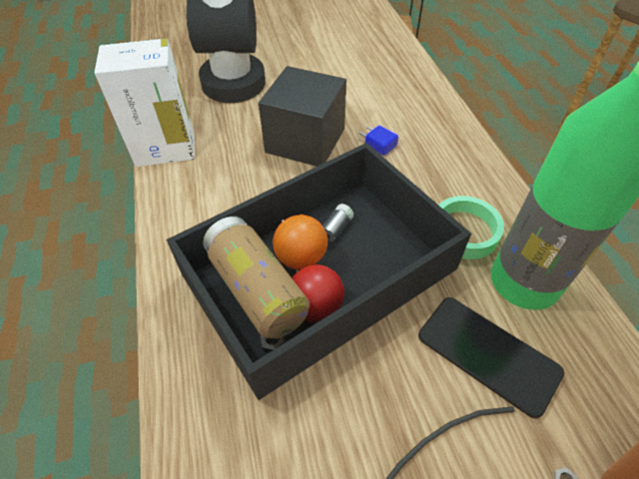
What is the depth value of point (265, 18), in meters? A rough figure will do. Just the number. 1.02
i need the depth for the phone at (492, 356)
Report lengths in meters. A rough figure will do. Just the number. 0.52
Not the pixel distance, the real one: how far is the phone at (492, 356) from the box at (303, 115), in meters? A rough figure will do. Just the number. 0.40
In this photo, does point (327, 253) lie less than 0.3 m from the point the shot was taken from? no
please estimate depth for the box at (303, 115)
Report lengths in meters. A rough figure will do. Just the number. 0.66
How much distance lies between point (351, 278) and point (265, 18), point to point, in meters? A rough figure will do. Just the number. 0.70
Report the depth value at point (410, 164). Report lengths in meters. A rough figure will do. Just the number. 0.73
